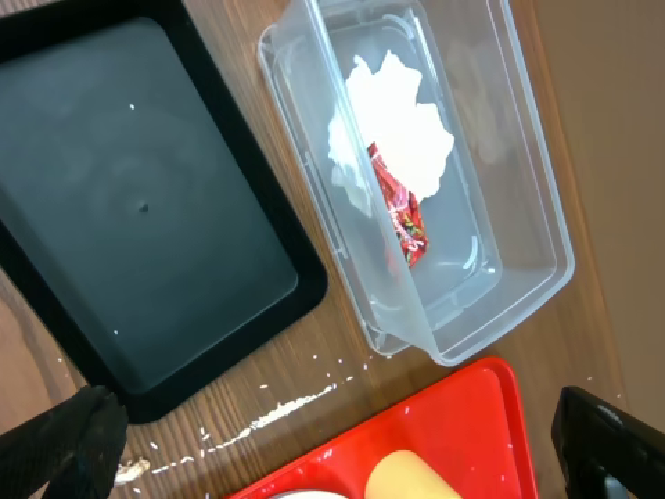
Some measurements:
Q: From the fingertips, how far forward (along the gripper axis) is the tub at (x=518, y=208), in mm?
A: 353 mm or so.
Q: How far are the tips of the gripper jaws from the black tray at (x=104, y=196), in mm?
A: 300 mm, roughly.
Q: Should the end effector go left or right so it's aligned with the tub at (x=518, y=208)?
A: Pretty sure it's right.
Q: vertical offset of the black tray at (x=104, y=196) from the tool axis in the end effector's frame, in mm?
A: Move 37 mm down.
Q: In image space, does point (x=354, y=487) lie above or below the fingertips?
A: Point (x=354, y=487) appears below the fingertips in the 2D image.
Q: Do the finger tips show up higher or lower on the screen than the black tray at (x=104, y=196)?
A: The finger tips are lower in the 2D image.
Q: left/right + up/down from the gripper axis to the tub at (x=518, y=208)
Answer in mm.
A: The gripper should go 181 mm right and 89 mm down.
